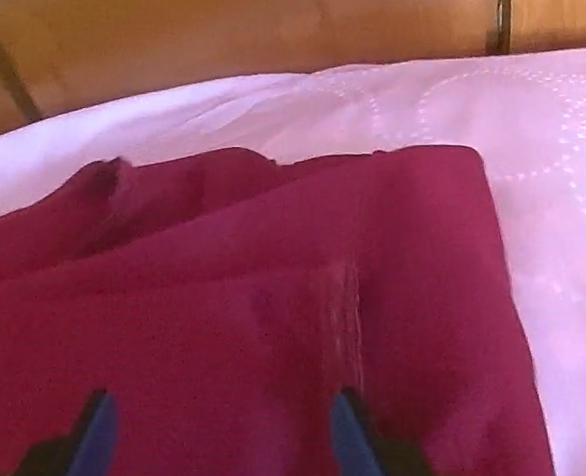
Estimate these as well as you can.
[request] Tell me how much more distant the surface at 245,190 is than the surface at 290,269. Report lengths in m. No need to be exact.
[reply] roughly 0.05 m
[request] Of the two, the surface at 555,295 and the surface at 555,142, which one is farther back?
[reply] the surface at 555,142
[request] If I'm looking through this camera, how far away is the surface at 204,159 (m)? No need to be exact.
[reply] roughly 0.23 m
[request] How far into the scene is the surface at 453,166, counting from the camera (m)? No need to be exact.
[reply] roughly 0.18 m
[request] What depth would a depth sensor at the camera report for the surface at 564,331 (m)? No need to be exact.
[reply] roughly 0.16 m
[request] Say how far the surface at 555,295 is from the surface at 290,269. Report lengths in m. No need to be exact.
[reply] roughly 0.11 m
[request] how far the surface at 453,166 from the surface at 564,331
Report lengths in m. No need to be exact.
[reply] roughly 0.08 m
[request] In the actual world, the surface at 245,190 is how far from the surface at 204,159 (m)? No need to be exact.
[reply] roughly 0.04 m
